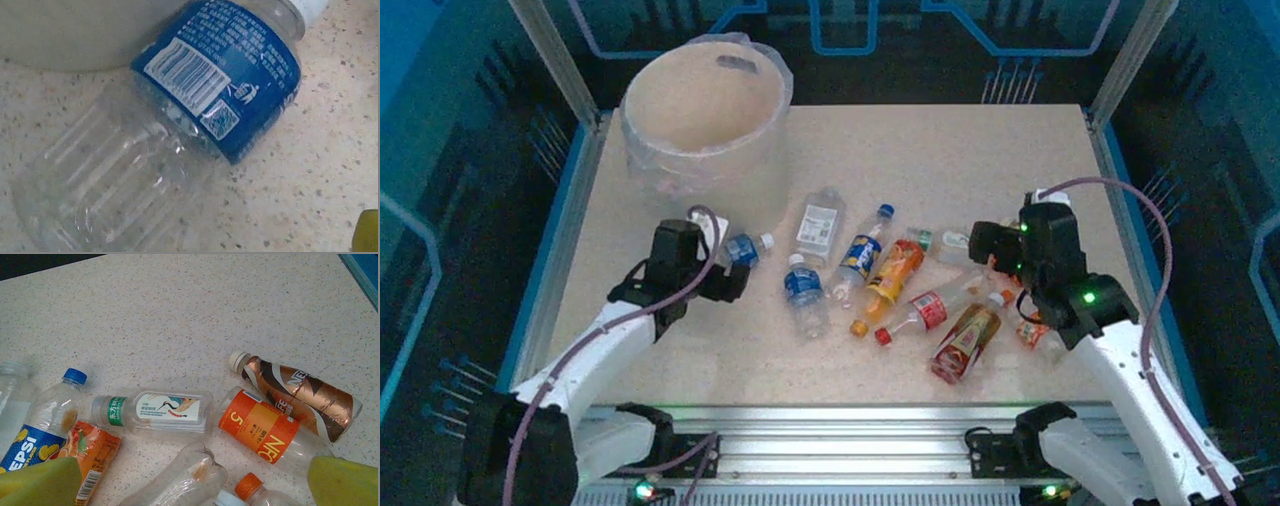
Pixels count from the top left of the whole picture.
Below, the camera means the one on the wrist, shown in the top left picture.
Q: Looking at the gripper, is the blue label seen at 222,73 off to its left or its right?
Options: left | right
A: right
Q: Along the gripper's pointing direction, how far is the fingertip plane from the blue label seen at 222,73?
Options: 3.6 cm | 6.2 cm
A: 6.2 cm
